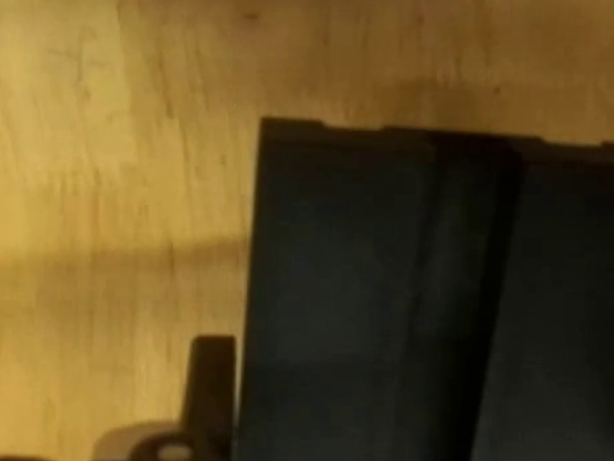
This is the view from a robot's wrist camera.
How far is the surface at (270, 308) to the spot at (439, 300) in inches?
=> 1.0
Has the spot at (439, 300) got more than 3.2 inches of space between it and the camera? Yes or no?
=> yes
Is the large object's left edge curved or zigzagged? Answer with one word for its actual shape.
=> Straight
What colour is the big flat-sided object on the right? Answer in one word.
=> Black
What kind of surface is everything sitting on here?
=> A wooden surface
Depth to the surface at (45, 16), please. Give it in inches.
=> 9.5
